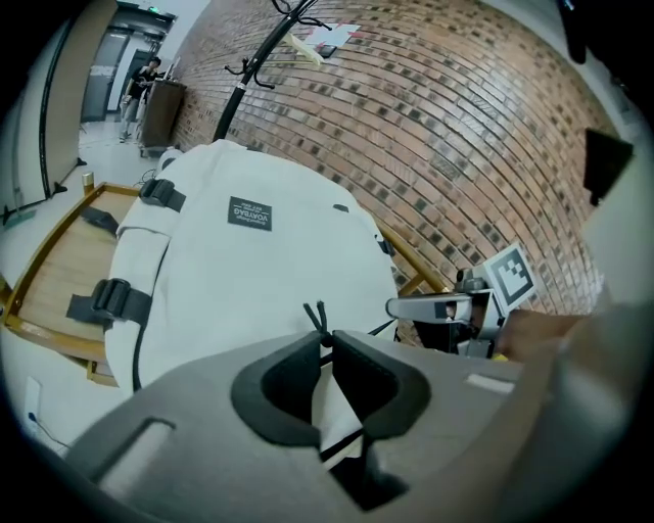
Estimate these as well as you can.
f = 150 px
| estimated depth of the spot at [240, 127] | 78.9 cm |
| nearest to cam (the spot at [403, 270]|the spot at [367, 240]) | the spot at [367, 240] |
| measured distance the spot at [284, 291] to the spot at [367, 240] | 16.1 cm |
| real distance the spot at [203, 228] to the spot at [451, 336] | 30.0 cm |
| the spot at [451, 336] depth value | 15.8 cm |
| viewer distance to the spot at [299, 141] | 67.2 cm |
